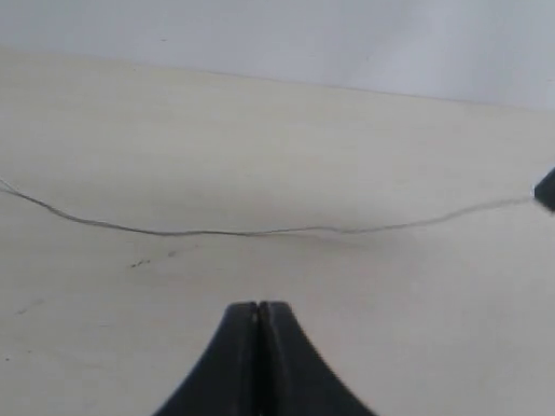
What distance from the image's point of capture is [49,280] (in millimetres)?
344

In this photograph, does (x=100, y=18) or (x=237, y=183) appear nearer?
(x=237, y=183)

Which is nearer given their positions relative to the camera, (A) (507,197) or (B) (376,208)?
(B) (376,208)

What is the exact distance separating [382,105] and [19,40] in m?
0.440

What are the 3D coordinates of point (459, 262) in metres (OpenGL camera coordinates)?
(0.147, -0.044, -0.439)

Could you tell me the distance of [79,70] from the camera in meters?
0.597

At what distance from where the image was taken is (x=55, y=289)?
1.112ft

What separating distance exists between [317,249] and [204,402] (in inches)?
13.56

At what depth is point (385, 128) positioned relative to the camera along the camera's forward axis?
0.615 m

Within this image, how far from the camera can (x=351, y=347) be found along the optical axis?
34.6 centimetres

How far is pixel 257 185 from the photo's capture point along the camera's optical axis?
474mm

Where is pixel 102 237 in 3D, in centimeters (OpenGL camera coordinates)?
(-12.8, -2.2, -38.5)

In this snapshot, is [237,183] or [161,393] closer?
[161,393]

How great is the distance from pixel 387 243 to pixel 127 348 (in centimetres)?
22.8

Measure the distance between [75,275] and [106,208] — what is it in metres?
0.076

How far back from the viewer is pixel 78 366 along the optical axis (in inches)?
11.73

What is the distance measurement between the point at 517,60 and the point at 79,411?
2.167ft

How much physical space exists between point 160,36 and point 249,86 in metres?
0.121

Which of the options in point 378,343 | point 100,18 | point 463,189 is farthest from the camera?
point 100,18

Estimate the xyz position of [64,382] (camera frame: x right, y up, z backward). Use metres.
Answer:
(-0.117, -0.095, -0.289)

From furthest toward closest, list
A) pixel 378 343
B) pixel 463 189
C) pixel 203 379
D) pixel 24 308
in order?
pixel 463 189
pixel 378 343
pixel 24 308
pixel 203 379

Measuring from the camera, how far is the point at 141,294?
348 millimetres

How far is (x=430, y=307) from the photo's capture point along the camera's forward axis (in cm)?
39.0
